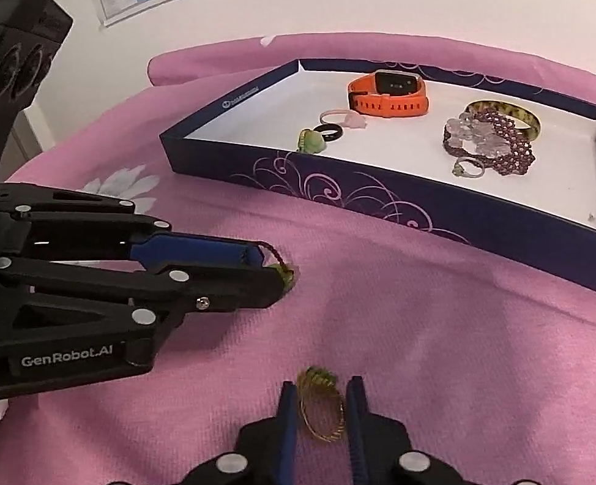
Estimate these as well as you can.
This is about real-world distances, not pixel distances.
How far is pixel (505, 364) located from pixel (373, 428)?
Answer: Roughly 6.4 cm.
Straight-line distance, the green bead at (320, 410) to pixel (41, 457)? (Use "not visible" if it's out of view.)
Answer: roughly 12.7 cm
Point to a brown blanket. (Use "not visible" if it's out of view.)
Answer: not visible
